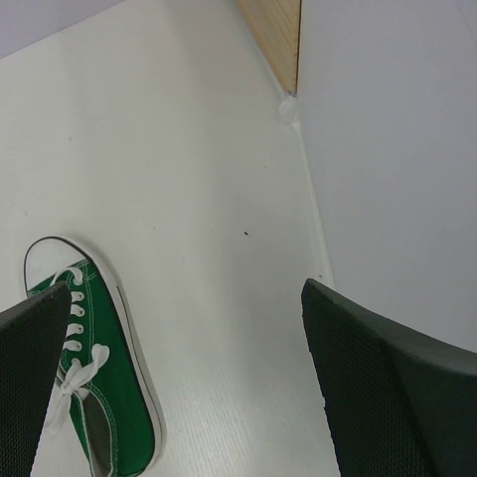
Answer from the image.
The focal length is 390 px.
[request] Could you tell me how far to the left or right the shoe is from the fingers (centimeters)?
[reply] Maybe 6.8 centimeters left.
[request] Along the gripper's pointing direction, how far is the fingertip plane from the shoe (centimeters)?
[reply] 2.9 centimeters more.
